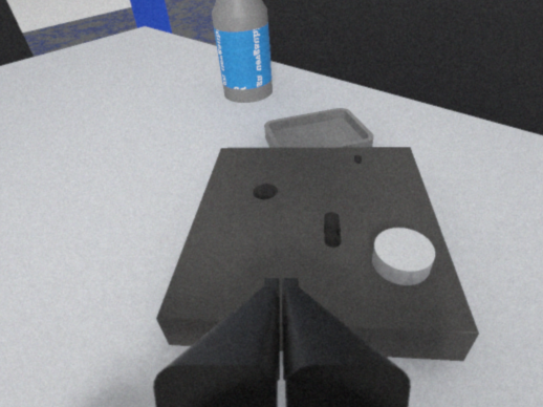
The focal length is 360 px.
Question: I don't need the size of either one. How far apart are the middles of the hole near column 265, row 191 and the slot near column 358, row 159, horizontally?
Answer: 2.8 inches.

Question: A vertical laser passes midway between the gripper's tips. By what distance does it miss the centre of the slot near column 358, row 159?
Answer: 5.6 inches.

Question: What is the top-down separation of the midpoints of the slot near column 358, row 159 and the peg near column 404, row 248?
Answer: 3.6 inches.

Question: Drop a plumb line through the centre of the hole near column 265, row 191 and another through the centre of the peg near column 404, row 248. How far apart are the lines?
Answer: 3.6 inches.

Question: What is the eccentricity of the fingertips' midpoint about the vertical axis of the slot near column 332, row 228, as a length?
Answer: 2.8 inches.

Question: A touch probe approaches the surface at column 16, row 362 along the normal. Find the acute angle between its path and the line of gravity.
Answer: 0 degrees.

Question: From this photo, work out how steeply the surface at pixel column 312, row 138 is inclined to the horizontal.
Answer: 0 degrees.

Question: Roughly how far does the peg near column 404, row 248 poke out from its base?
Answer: 0.4 inches.

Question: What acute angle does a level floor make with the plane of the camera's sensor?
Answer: 50 degrees.

